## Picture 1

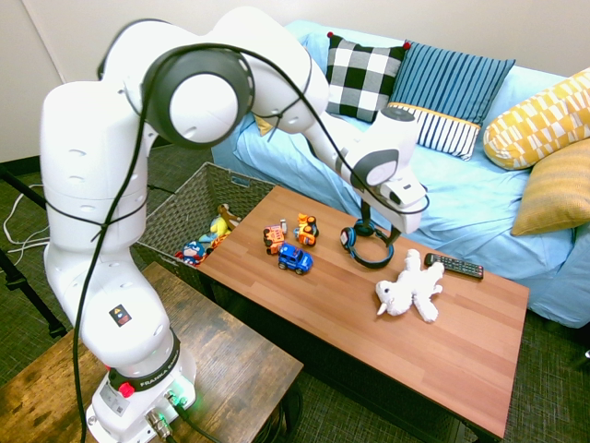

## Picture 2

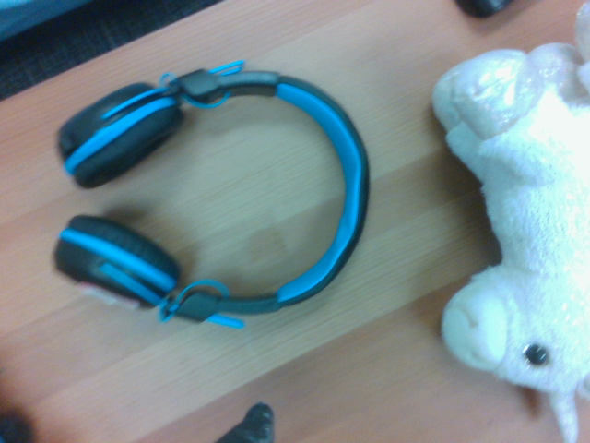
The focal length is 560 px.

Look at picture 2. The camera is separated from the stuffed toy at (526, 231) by 10.2 inches.
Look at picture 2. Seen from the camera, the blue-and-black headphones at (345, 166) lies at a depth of 12.3 inches.
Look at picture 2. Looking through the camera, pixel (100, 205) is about 13.0 inches away.
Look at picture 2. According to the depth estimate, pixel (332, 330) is 12.7 inches from the camera.
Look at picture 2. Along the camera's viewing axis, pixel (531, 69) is 9.9 inches out.
